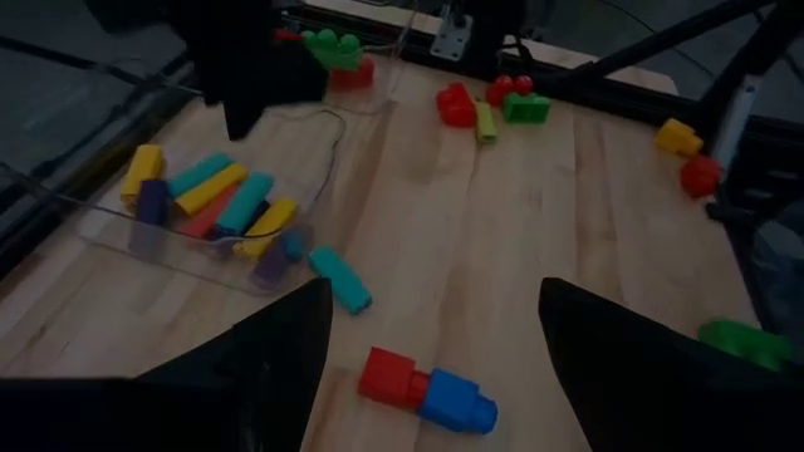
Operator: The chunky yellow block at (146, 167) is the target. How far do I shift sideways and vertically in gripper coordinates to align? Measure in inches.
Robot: Left: 11.3 inches, down: 1.1 inches.
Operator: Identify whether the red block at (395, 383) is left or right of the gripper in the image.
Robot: Left.
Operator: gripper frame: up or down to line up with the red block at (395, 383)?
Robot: Down.
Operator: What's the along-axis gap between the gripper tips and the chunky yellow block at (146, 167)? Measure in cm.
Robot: 32.9 centimetres.
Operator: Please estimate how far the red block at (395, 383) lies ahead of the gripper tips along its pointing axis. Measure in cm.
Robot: 15.8 centimetres.
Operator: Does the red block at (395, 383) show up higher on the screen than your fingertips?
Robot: No.
